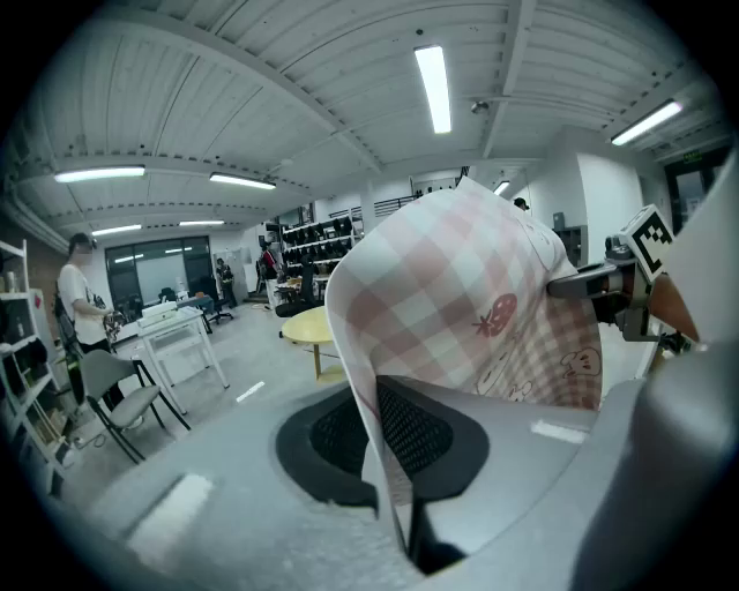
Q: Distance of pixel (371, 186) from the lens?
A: 3.58 m
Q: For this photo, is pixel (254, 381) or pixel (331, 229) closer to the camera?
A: pixel (254, 381)
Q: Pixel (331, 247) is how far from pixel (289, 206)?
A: 2.51 m
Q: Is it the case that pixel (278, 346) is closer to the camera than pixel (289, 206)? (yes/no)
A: yes
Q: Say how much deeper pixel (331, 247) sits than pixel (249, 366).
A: 1.89 m
